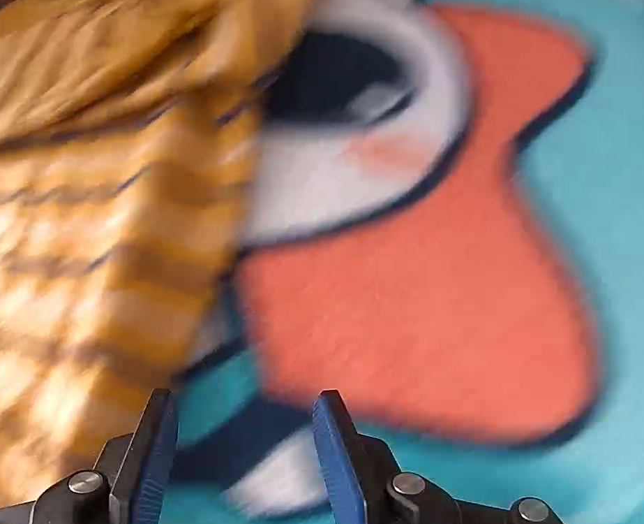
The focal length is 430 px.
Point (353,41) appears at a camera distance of 7.7 in.
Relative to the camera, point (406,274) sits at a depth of 5.8 in.
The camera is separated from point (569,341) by 5.1 in.
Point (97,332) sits 5.6 in from the camera.
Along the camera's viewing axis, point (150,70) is 8.0 in out.
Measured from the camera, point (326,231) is 6.2 in away.
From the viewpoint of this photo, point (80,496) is 2.4 in away.
